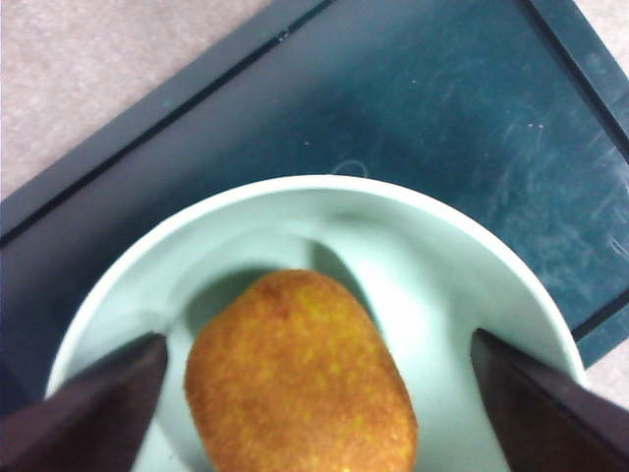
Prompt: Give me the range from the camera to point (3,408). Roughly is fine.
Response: 16 cm.

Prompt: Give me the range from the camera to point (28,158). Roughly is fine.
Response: 16 cm.

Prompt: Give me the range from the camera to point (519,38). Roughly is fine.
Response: 16 cm.

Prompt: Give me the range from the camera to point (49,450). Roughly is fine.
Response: 8 cm.

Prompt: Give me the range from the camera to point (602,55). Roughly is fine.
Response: 16 cm.

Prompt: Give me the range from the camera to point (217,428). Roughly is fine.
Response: 11 cm.

